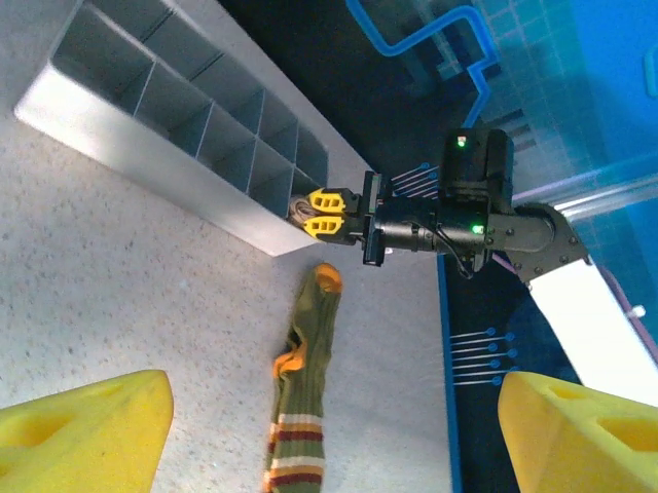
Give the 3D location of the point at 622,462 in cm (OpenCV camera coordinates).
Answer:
(4.1, 3.0, 5.5)

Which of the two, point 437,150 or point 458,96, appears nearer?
point 458,96

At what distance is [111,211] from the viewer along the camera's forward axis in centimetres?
36.2

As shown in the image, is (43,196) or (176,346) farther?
(176,346)

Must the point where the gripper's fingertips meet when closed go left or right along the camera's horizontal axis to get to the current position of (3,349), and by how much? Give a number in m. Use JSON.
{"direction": "left", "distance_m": 0.225}

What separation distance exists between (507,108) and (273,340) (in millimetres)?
589

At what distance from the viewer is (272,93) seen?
468 millimetres

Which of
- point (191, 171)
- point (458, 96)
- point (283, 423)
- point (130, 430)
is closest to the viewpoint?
point (130, 430)

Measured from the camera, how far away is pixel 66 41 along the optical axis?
33.9 centimetres

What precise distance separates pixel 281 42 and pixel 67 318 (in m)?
0.54

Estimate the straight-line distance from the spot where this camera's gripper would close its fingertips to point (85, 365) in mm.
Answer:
297

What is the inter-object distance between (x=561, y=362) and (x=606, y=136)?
0.45 m

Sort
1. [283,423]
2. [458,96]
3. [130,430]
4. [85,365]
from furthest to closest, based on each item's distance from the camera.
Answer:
[458,96] → [283,423] → [85,365] → [130,430]

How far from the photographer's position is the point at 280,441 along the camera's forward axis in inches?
16.95

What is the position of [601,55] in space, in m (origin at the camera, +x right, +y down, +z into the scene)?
(0.432, -0.301, 0.627)

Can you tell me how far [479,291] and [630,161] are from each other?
41.1 cm

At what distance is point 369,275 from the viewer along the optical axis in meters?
0.71

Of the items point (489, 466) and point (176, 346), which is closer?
point (176, 346)

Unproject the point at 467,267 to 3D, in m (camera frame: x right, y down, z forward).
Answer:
(0.137, 0.021, 0.396)

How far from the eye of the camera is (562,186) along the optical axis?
34.53 inches

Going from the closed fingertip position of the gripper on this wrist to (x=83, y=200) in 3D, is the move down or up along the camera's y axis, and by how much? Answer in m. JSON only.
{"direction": "up", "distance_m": 0.073}

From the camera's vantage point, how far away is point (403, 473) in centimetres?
62.6

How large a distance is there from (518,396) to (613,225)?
0.96 meters

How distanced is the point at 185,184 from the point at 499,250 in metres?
0.30

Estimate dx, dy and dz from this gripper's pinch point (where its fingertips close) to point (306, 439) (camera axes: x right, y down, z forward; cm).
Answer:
(-2.7, 19.0, 36.9)

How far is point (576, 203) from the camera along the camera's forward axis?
0.88 meters

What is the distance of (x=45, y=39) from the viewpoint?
35.4 cm
